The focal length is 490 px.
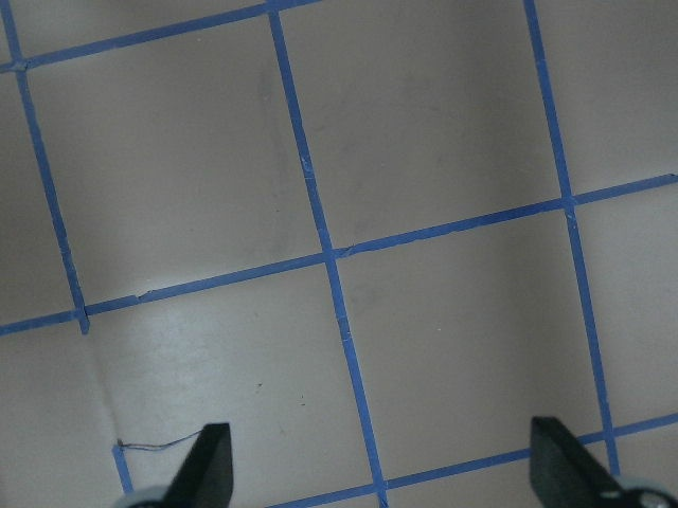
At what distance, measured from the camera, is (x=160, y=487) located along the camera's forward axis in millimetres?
494

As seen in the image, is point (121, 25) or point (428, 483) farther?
point (428, 483)

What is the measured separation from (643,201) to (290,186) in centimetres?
34.5

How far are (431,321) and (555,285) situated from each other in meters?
0.127

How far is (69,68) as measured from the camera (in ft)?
1.511

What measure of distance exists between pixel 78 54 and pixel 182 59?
97 mm

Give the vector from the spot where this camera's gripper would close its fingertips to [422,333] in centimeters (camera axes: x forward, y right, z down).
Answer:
(32.7, 6.8, 2.1)

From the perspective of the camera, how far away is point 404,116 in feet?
1.543

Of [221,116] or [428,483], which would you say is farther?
[428,483]

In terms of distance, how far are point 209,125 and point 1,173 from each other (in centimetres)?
20.3

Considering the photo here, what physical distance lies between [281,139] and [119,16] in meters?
0.187

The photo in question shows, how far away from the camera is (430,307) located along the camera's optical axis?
0.486 m

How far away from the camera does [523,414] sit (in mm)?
496

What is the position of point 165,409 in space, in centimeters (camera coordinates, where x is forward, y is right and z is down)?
(48.8, -17.4, 15.4)

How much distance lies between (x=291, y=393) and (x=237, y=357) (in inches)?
2.53

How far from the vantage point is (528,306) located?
0.487 meters

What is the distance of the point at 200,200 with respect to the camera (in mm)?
473

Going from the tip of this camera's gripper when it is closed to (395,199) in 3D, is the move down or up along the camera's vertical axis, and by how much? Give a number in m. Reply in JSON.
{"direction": "up", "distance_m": 0.111}

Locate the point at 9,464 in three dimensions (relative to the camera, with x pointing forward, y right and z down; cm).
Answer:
(48.9, -33.3, 21.1)

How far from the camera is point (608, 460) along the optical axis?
502 millimetres

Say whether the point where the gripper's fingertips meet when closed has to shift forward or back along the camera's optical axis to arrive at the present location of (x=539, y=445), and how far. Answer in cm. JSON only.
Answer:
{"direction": "back", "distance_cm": 2.3}

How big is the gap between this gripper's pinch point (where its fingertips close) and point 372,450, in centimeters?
36.4

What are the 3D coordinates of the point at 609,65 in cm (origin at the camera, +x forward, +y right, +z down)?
(47.0, 25.7, -18.1)

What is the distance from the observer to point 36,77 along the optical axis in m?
0.461
